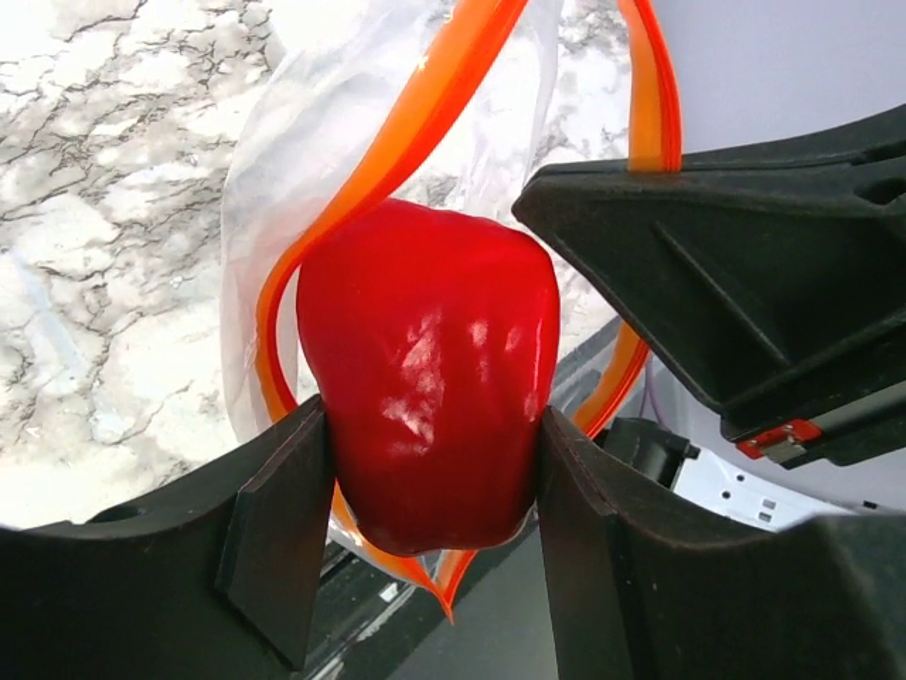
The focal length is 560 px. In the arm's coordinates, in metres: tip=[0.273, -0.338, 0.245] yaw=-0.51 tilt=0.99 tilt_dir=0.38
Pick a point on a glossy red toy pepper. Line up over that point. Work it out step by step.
Glossy red toy pepper: at (425, 371)
Where the gripper would land: (433, 416)
Gap right in the image ≈ -0.015 m
Gap up in the image ≈ 0.017 m
Image right, in the arm's axes = (cos(yaw), sin(yaw)) = (cos(-0.51), sin(-0.51)) = (0.873, -0.488)
Image up, in the arm's axes = (-sin(yaw), cos(yaw)) = (0.488, 0.873)
Move = gap right × image right + gap up × image up = -0.015 × (0.873, -0.488) + 0.017 × (0.488, 0.873) = (-0.005, 0.022) m
Target = tip + move = (0.273, -0.338) + (-0.005, 0.022) = (0.268, -0.316) m
Length of the move = √((-0.005)² + 0.022²) = 0.023 m
Lined up already (within 0.02 m)? 0.023 ≥ 0.02, so no
